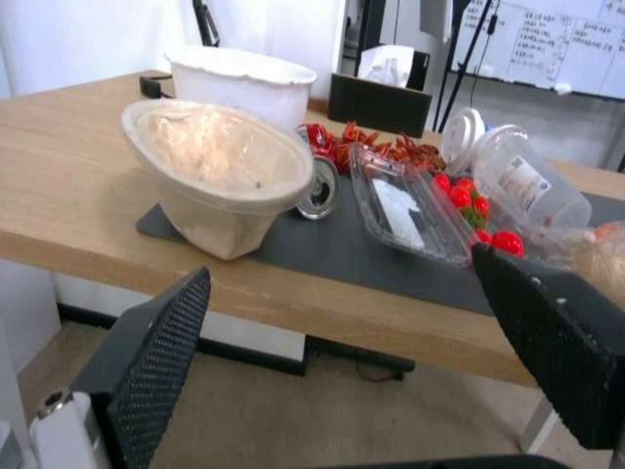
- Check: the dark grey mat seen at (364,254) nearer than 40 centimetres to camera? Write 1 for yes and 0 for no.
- 1
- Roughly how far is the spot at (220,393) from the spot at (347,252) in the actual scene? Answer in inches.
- The actual distance between the spot at (220,393) and the spot at (347,252) is close to 34.0 inches.
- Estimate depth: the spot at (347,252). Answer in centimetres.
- Relative to the camera, the spot at (347,252) sits at a depth of 29.5 centimetres.
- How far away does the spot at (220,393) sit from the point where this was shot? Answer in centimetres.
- The spot at (220,393) is at a depth of 100.9 centimetres.
